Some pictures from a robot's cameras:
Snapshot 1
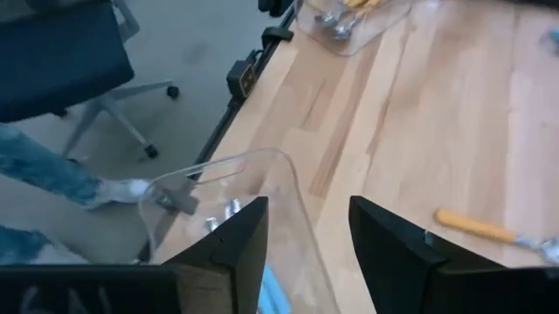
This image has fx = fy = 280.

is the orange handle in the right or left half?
right
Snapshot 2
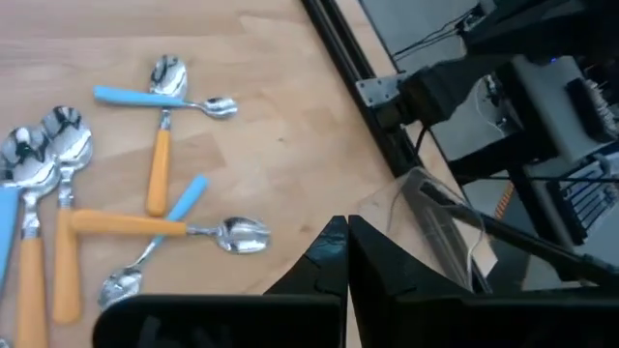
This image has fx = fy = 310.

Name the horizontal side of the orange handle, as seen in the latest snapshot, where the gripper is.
right
